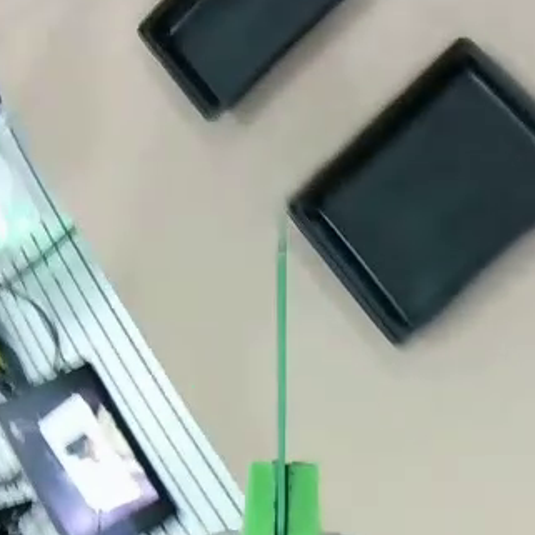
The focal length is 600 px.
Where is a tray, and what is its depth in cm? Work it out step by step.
Location: (462, 164)
Endpoints: (374, 122), (495, 257)
Apparent size = √((495 - 374)² + (257 - 122)²) = 181 px
True size ≈ 13.1 cm
Depth = focal length · true size / apparent size = 600 · 13.1 / 181 = 43.4 cm
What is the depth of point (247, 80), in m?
0.461
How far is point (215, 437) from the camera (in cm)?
53.2
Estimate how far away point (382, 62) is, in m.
0.434
